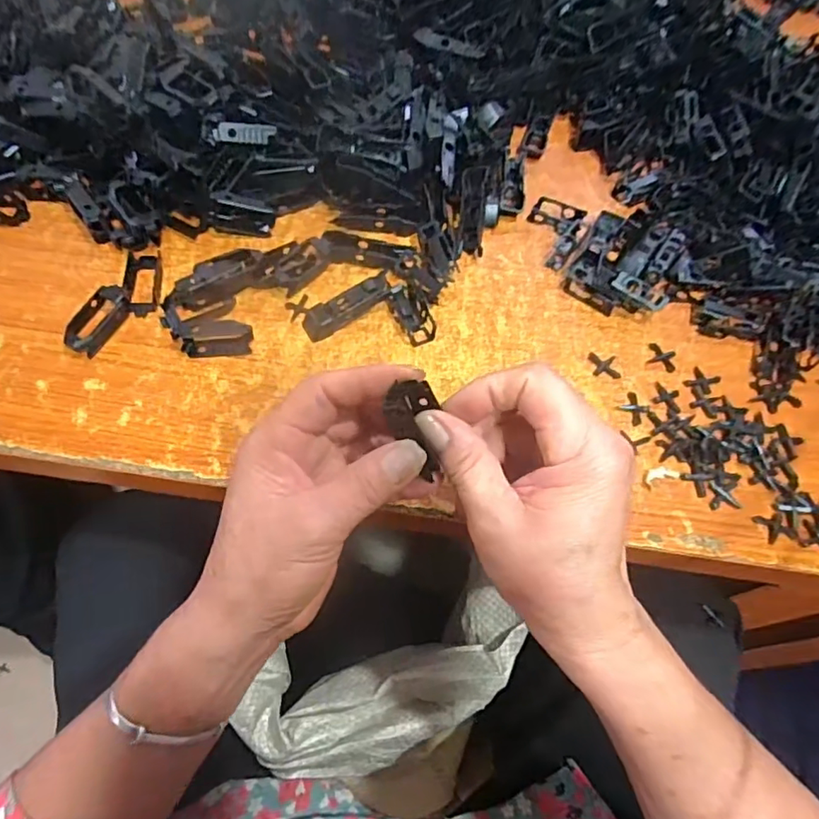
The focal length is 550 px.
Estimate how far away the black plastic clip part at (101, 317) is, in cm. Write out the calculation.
Edge pixels: (123, 288), (69, 350)
Actual span ~ 5.3 cm
Span in pixels = sqrt((123 - 69)**2 + (350 - 288)**2) = 82 px
Distance from the camera = focal length * actual span / span in pixels = 550 * 5.3 / 82 = 35.5 cm
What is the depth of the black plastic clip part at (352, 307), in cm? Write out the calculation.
Edge pixels: (304, 330), (390, 285)
Actual span ~ 6.4 cm
Span in pixels = sqrt((390 - 304)**2 + (330 - 285)**2) = 97 px
Distance from the camera = focal length * actual span / span in pixels = 550 * 6.4 / 97 = 36.3 cm
